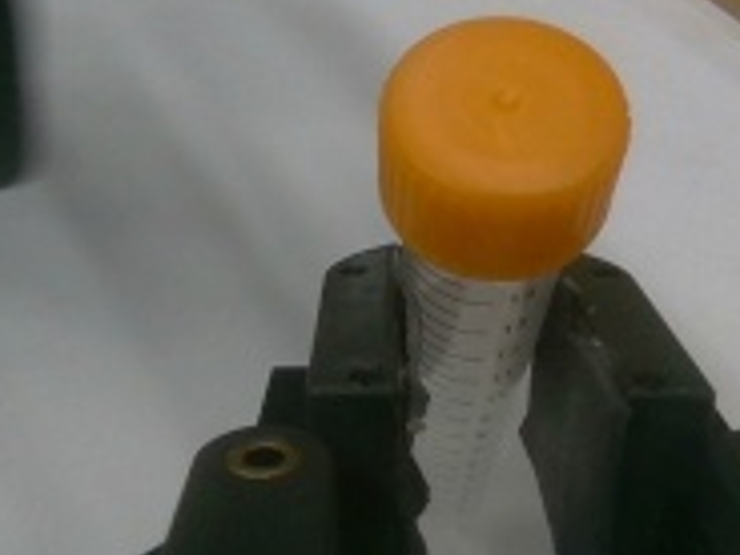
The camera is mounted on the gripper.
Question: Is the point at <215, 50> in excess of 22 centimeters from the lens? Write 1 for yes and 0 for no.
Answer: 1

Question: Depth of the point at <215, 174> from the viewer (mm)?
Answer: Roughly 257 millimeters

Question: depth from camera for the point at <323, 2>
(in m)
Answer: Roughly 0.295 meters

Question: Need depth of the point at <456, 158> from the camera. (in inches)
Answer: Roughly 2.2 inches

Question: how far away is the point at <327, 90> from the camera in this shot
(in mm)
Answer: Roughly 273 millimeters

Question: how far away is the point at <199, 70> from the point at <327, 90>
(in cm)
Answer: Roughly 4.3 centimeters

